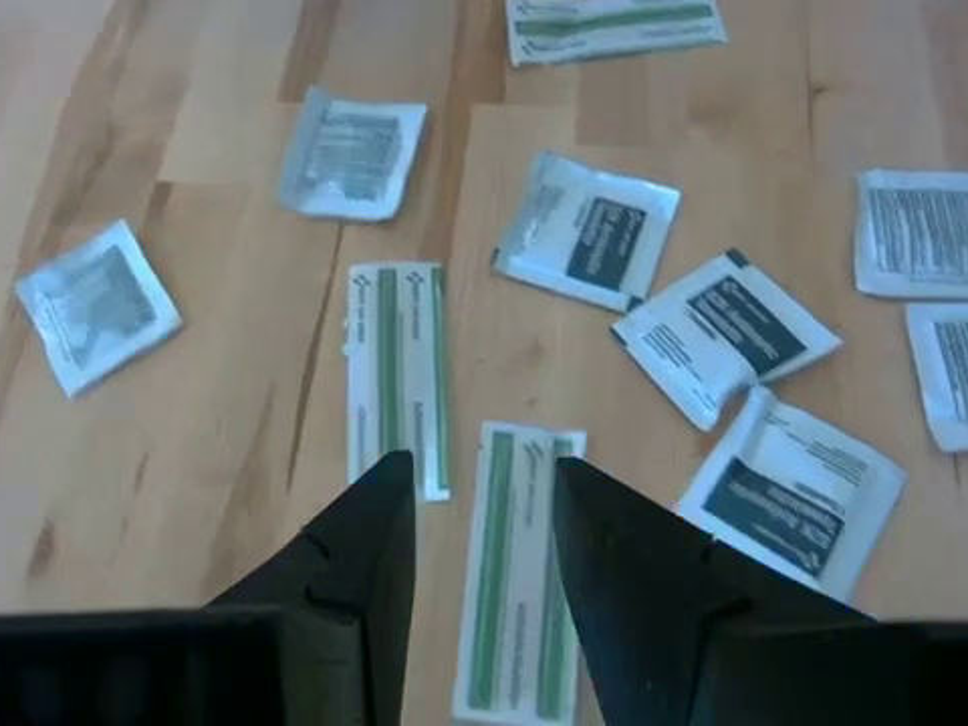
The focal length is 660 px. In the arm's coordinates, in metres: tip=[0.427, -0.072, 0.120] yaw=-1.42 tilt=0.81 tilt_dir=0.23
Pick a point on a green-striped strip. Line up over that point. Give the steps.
Green-striped strip: at (525, 565)
Going straight down, the gripper lands at: (491, 579)
Gap right in the picture ≈ 0.011 m
Gap up in the picture ≈ 0.003 m
Picture right, in the arm's axes = (cos(yaw), sin(yaw)) = (cos(-1.42), sin(-1.42)) = (0.150, -0.989)
Picture up, in the arm's axes = (-sin(yaw), cos(yaw)) = (0.989, 0.150)
Move = gap right × picture right + gap up × picture up = 0.011 × (0.150, -0.989) + 0.003 × (0.989, 0.150) = (0.005, -0.010) m
New position = tip + move = (0.427, -0.072) + (0.005, -0.010) = (0.432, -0.082) m
Distance to move = √(0.005² + (-0.010)²) = 0.011 m
Lined up before the move (within 0.02 m)? 0.011 < 0.02, so yes
